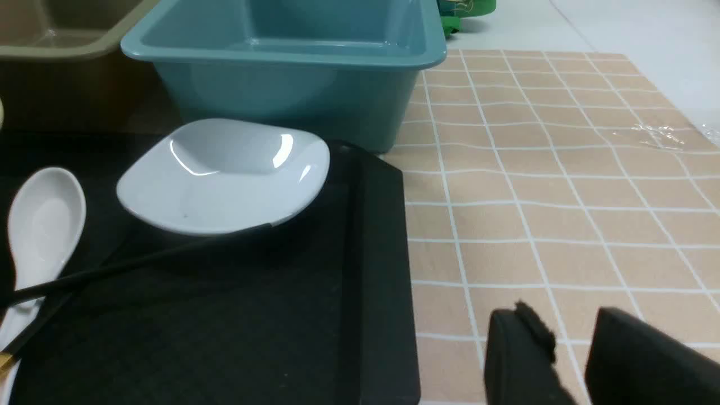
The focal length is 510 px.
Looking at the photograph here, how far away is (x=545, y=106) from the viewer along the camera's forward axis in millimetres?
509

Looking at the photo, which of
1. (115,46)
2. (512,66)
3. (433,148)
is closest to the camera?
(115,46)

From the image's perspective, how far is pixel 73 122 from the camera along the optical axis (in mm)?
408

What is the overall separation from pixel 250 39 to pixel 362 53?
13.6cm

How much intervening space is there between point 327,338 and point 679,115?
428mm

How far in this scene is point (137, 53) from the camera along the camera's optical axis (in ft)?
1.155

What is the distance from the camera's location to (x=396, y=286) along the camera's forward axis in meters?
0.272

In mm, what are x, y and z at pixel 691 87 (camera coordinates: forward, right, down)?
(553, 346, -135)

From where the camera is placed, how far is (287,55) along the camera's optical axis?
0.355 metres

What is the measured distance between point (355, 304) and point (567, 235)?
16.7 cm

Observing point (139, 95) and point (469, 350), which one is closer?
point (469, 350)

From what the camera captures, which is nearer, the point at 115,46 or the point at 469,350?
the point at 469,350

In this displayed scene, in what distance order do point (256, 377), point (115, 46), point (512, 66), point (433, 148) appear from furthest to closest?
point (512, 66), point (433, 148), point (115, 46), point (256, 377)

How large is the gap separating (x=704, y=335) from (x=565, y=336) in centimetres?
8.0

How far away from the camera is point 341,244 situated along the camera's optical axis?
336 mm

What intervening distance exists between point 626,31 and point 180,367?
2.276 ft

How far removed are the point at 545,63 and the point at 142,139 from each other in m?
0.442

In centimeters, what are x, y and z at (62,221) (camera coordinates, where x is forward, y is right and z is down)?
(31.4, -18.8, 0.6)

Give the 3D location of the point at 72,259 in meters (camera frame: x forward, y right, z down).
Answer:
(0.319, -0.185, 0.030)

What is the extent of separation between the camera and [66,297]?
0.278 m

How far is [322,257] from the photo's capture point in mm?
325

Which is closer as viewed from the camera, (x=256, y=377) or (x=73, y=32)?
(x=256, y=377)

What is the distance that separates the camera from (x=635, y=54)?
62.1 cm
